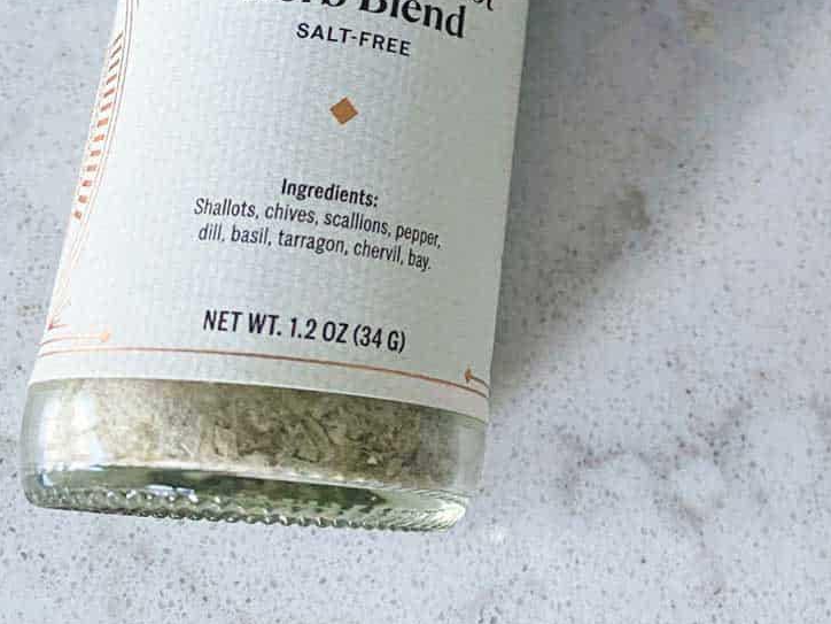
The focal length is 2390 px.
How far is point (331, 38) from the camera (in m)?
0.269
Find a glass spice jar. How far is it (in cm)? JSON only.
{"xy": [309, 81], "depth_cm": 26.8}
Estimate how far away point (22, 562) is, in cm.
28.9
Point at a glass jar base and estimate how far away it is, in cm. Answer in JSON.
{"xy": [245, 499], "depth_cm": 26.2}
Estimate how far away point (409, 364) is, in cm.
26.5
